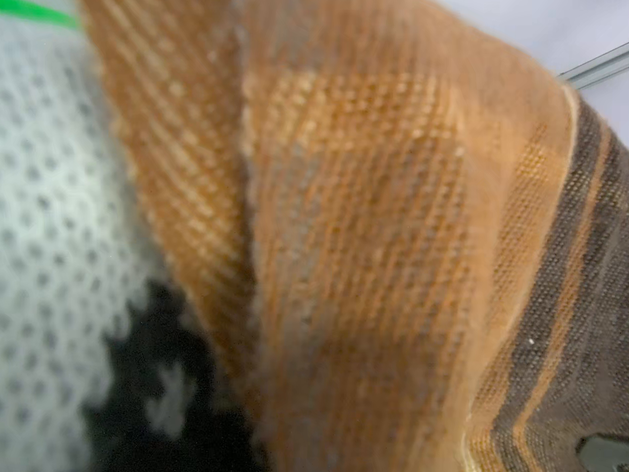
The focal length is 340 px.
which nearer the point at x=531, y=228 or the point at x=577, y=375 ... point at x=531, y=228
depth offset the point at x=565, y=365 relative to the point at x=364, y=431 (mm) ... 70
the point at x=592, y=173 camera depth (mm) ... 112
